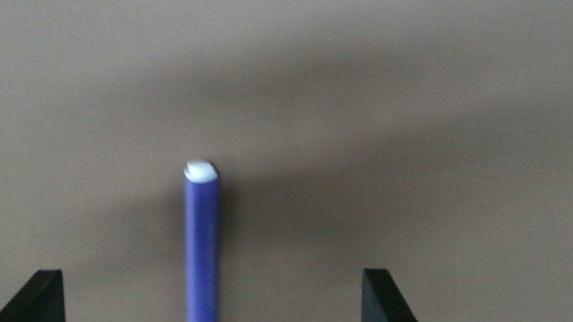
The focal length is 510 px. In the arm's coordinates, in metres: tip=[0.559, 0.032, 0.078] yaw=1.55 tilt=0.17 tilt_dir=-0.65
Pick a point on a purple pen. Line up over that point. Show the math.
Purple pen: at (199, 172)
Going straight down, the gripper lands at: (242, 177)
Gap right in the picture ~ -0.020 m
Gap up in the picture ~ 0.004 m
Picture right, in the arm's axes = (cos(yaw), sin(yaw)) = (cos(1.55), sin(1.55)) = (0.021, 1.000)
Picture up, in the arm's axes = (-sin(yaw), cos(yaw)) = (-1.000, 0.021)
Move = gap right * picture right + gap up * picture up = -0.020 * (0.021, 1.000) + 0.004 * (-1.000, 0.021) = (-0.004, -0.020) m
New position = tip + move = (0.559, 0.032) + (-0.004, -0.020) = (0.555, 0.012) m
Distance to move = sqrt((-0.004)**2 + (-0.020)**2) = 0.02040 m
Already lined up (within 0.02 m)? 0.02040 >= 0.02, so no
